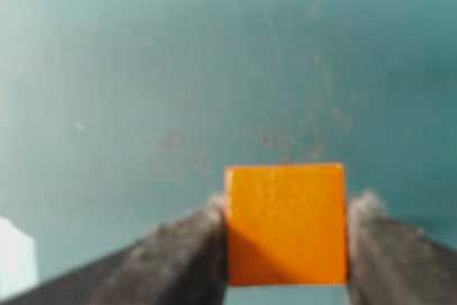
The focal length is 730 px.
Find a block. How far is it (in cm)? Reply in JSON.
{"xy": [286, 225], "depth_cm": 14.5}
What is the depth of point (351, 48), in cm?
21.1
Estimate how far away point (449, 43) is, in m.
0.21
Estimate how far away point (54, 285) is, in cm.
9.9
